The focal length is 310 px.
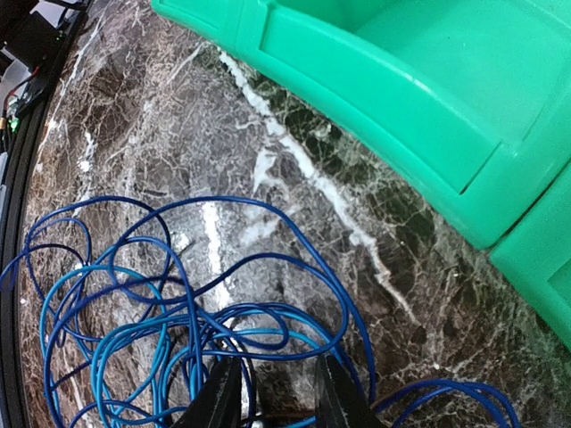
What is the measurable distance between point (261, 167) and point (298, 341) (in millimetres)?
73

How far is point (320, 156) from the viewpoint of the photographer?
12.5cm

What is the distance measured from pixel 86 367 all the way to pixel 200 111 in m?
0.153

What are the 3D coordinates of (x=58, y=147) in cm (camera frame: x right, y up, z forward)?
(-17.7, 5.5, 20.1)

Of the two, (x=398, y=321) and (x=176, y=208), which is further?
(x=176, y=208)

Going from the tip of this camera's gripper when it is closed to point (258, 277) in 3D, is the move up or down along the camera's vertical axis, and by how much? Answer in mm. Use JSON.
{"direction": "up", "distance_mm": 28}

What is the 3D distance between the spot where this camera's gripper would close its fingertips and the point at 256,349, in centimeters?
1.6

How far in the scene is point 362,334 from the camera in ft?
0.315

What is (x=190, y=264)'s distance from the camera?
127 millimetres

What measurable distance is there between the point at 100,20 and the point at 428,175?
1.306ft

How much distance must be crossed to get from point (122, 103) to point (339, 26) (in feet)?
0.493

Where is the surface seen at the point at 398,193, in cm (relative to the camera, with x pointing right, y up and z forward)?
(4.6, 0.8, 11.0)

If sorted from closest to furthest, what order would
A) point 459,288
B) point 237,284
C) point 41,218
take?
1. point 459,288
2. point 237,284
3. point 41,218

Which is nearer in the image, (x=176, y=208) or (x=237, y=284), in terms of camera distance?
(x=237, y=284)

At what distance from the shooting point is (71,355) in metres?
0.133

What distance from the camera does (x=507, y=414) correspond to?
0.230 feet

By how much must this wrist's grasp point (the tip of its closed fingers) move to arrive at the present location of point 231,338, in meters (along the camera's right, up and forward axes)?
(-0.018, 0.005, 0.015)

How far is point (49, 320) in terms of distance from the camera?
14.6cm

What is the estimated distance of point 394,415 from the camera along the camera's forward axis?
0.277ft

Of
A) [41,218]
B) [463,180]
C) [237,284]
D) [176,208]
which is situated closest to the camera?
[463,180]

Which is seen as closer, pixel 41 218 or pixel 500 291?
pixel 500 291

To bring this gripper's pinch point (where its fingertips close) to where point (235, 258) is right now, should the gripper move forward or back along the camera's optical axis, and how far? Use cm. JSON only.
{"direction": "forward", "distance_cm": 2.8}

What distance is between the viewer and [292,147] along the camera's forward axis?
0.428 feet

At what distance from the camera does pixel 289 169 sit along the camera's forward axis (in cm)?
12.7

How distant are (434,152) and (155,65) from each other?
19.5 centimetres

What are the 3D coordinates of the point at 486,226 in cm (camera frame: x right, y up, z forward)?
(5.2, -0.3, 6.4)
